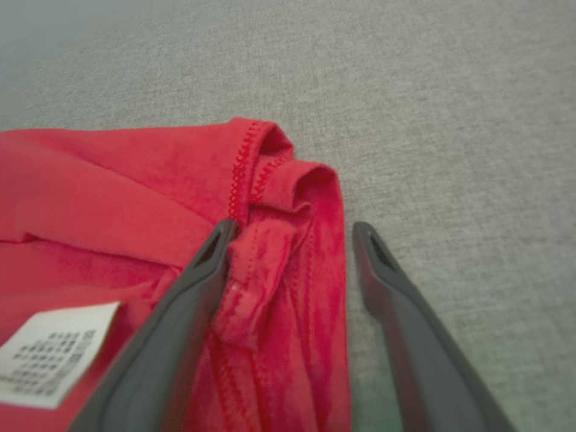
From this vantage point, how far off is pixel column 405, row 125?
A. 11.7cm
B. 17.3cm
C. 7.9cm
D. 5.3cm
A
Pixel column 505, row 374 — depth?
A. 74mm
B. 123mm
A
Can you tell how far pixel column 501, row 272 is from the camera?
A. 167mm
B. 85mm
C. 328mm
B
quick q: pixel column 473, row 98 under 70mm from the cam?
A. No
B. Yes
A
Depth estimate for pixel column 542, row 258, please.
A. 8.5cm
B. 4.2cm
A
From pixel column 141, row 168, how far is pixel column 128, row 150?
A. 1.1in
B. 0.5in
B
